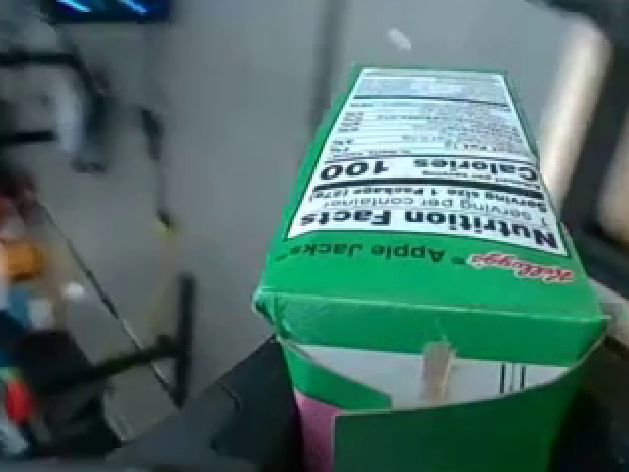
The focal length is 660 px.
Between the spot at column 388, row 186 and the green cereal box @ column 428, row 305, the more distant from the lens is the spot at column 388, row 186.
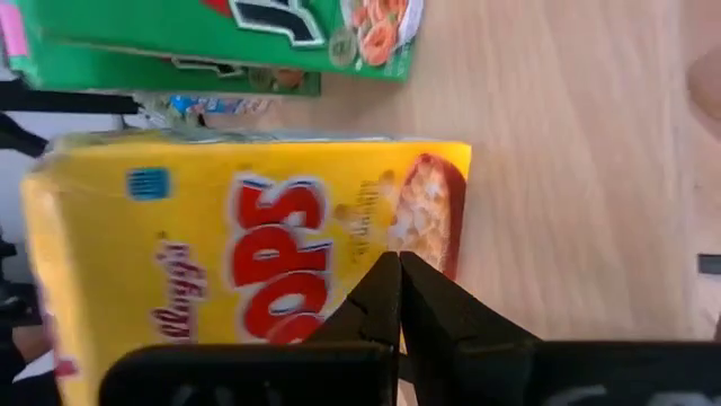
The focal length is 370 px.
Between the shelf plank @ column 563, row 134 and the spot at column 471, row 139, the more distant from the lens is the spot at column 471, row 139.
